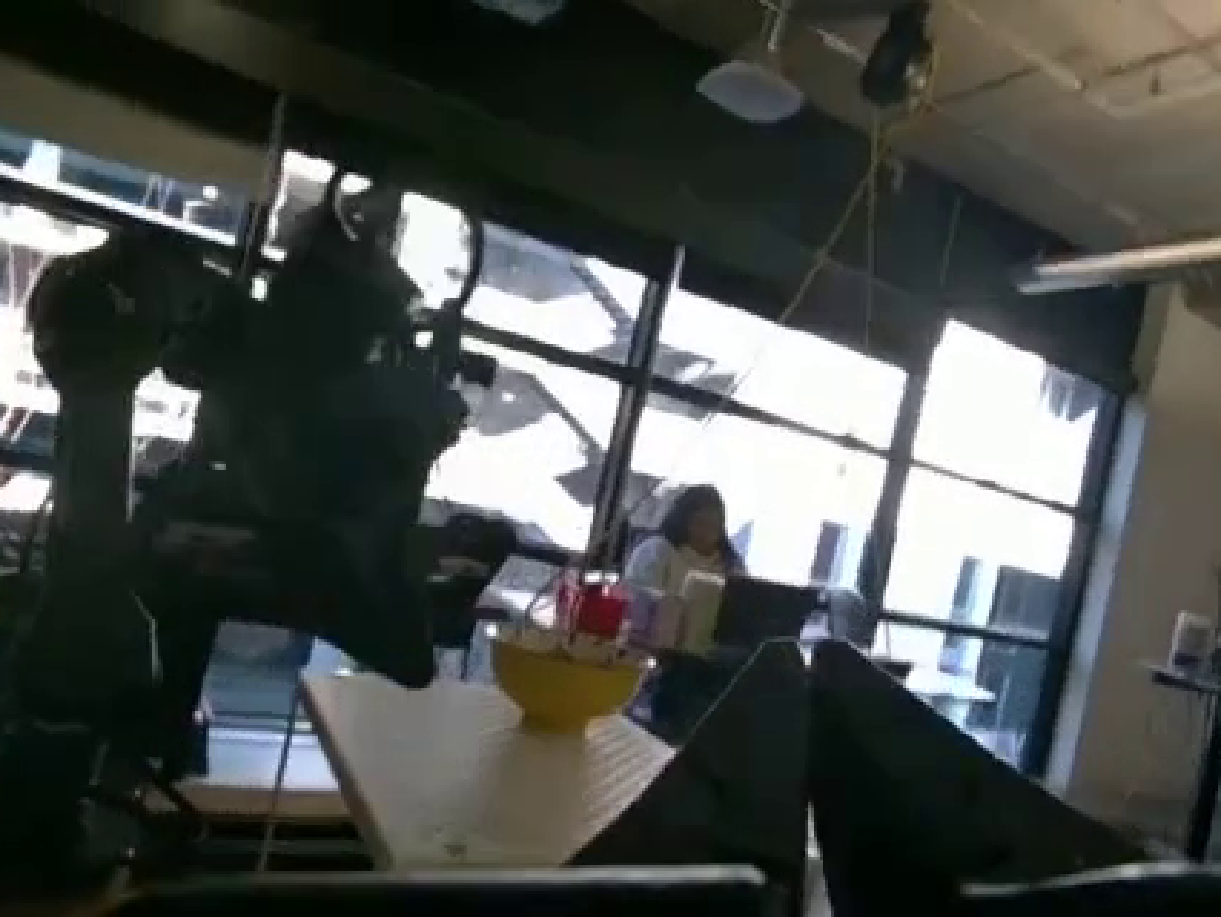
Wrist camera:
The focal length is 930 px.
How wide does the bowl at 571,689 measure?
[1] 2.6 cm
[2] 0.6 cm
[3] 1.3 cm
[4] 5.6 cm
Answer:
[4] 5.6 cm
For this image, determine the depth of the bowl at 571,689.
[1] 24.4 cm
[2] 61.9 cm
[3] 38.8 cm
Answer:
[2] 61.9 cm
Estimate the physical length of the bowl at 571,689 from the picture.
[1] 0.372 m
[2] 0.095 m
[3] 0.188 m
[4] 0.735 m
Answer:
[2] 0.095 m
